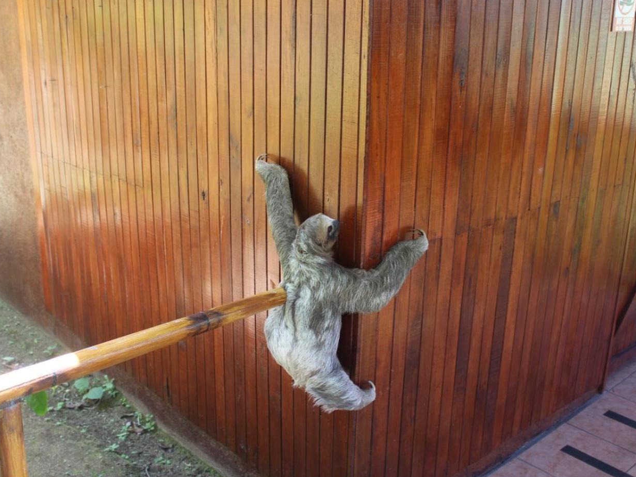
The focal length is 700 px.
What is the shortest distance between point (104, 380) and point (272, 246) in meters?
2.23

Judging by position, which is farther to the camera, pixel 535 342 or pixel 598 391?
pixel 598 391

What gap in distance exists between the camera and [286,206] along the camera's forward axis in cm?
289

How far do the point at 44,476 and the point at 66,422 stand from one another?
54 centimetres

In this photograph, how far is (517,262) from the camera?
3514 millimetres

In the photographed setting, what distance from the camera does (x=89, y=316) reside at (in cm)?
477

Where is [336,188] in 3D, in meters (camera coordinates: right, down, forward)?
(0.07, -0.19, 2.75)

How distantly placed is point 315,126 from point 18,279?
3780 millimetres

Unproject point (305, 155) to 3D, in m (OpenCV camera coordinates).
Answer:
(-0.05, -0.33, 2.84)

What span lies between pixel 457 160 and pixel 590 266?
1.51 metres

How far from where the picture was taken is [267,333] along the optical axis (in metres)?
2.93

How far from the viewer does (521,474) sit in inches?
146

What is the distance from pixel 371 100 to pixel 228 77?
861mm

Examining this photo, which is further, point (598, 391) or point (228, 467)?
point (598, 391)

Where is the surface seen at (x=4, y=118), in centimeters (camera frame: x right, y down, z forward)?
(-227, -87, 515)

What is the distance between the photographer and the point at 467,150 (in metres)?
3.02

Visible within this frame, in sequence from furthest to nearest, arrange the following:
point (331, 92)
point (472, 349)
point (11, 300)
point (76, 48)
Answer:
point (11, 300)
point (76, 48)
point (472, 349)
point (331, 92)

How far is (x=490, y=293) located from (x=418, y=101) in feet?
3.79

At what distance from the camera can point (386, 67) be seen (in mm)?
2556

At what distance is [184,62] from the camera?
3.38 meters

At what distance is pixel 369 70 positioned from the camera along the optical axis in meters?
2.50

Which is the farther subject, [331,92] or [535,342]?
[535,342]

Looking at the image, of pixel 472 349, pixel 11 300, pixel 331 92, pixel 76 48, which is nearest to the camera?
pixel 331 92
